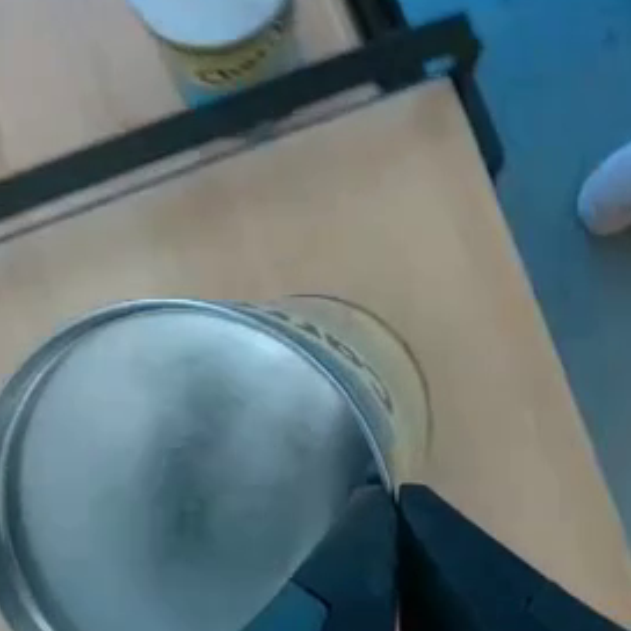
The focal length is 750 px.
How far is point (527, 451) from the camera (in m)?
0.232
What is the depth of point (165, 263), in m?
0.237
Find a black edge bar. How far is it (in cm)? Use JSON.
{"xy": [437, 47], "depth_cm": 20.8}
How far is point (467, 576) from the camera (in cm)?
7.5
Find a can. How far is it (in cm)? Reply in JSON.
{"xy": [214, 10], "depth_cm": 29.5}
